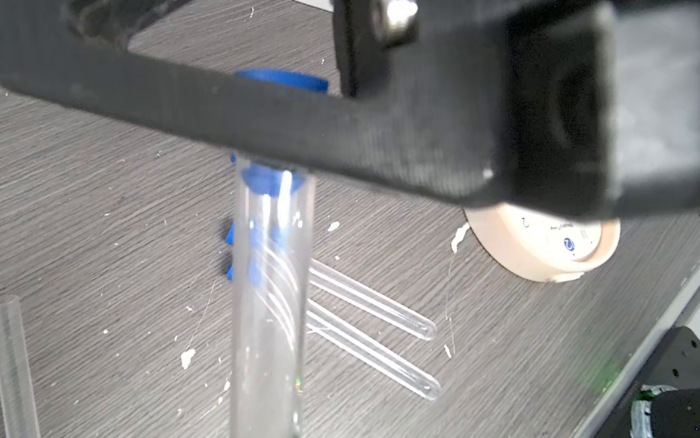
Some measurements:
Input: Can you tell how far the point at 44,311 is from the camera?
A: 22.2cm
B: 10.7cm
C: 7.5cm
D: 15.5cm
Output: A: 22.2cm
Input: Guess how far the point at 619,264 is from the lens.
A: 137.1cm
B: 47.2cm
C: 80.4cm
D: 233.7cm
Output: B: 47.2cm
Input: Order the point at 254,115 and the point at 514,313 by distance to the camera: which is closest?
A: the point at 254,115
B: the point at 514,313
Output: A: the point at 254,115
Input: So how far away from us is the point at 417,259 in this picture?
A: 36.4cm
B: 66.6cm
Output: A: 36.4cm
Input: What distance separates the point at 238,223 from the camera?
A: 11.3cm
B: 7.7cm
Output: B: 7.7cm
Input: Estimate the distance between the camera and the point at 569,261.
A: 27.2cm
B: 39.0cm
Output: B: 39.0cm
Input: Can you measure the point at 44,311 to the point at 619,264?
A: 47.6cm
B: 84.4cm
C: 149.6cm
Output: A: 47.6cm
